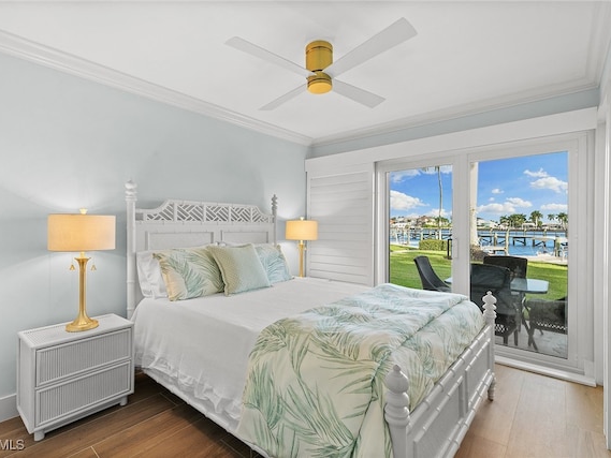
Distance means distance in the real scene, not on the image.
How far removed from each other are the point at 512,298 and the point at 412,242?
1.13 metres

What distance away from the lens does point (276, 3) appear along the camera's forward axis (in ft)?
6.05

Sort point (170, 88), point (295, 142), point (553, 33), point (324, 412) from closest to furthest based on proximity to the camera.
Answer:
point (324, 412) < point (553, 33) < point (170, 88) < point (295, 142)

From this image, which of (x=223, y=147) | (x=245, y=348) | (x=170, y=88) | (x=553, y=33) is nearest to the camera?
(x=245, y=348)

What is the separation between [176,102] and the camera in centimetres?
314

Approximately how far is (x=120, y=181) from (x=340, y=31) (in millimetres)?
2096

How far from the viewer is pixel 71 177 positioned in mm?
2494

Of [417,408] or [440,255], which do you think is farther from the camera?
[440,255]

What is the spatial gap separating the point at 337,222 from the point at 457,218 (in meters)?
1.46

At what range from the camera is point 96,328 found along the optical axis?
88.0 inches

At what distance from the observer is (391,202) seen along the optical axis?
4188 mm

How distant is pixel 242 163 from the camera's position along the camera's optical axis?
3832 millimetres

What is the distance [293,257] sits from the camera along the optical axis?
4.51 metres

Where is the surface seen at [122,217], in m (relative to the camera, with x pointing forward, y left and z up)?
(2.81, 1.56, 0.10)

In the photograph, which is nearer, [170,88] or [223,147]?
[170,88]

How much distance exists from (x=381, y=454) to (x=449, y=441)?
2.24ft

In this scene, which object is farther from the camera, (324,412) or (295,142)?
(295,142)

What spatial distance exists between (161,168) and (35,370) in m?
1.83

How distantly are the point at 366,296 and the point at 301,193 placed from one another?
97.3 inches

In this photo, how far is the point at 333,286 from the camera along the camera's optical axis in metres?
3.08

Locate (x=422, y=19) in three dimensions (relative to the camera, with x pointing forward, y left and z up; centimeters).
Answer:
(202, -70, 125)

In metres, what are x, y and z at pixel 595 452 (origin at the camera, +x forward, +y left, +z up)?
(2.00, -1.68, -1.30)

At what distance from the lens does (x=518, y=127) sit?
3.13m
